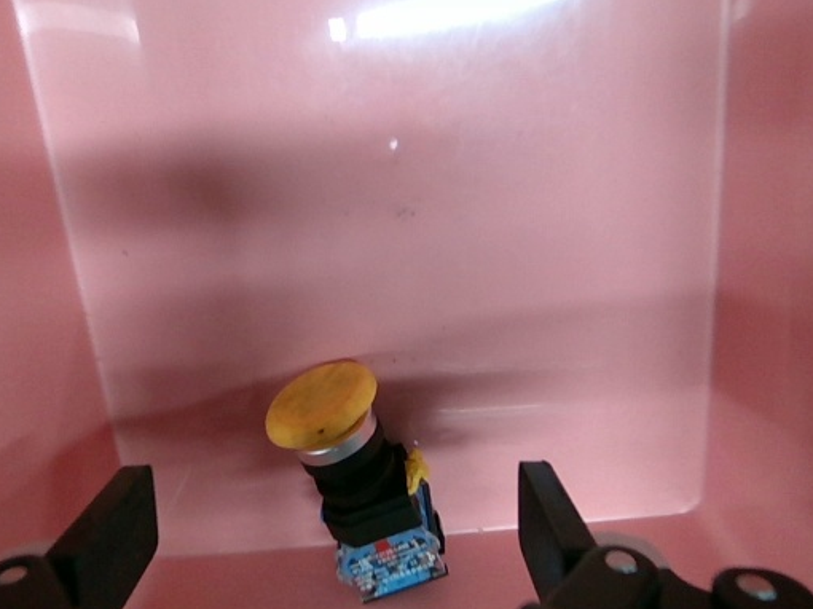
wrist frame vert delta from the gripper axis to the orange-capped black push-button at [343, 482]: down 1.9 centimeters
